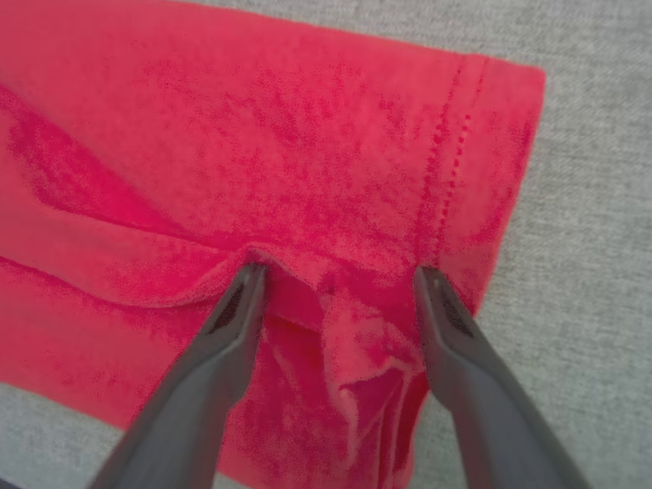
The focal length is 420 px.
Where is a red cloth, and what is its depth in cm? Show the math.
Pixel: (57, 144)
Edges: (85, 412), (161, 0)
Size in pixels = √((161 - 85)² + (412 - 0)²) = 419 px
Physical size ≈ 12.3 cm
Depth = focal length × physical size / size in pixels = 420 × 12.3 / 419 = 12.3 cm
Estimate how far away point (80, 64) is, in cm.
11.9
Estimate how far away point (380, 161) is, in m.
0.10
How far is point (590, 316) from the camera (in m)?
0.10
